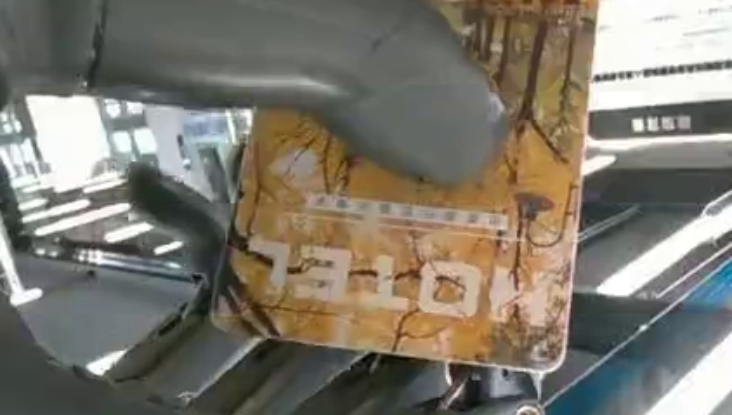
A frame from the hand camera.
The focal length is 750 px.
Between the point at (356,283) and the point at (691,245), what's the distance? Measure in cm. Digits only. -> 482.7
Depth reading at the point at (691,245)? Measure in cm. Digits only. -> 448.4
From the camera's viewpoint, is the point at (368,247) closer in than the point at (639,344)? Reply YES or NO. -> YES
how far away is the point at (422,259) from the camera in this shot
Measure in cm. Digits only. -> 11.8
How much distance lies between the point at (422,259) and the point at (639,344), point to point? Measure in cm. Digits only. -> 370.0
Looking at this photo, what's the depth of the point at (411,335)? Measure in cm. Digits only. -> 11.7
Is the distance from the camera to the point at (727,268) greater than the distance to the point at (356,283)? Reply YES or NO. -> YES
